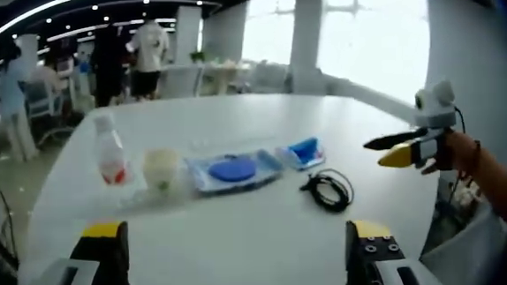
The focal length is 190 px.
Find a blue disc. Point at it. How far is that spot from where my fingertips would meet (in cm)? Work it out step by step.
Where the fingertips would meet: at (231, 216), depth ≈ 12.4 cm
Blue disc: at (234, 170), depth ≈ 41.1 cm
Forward = object depth - fingertip depth = 41.1 - 12.4 = 28.7 cm
Right of the fingertips ≈ 0.1 cm
Down from the fingertips ≈ 0.8 cm
Straight-line distance = √(forward² + right² + down²) = √(28.7² + 0.1² + 0.8²) = 28.7 cm
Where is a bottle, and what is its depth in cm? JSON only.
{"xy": [110, 157], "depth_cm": 24.0}
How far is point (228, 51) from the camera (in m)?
4.88
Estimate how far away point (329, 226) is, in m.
0.29
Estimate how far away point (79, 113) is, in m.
2.37
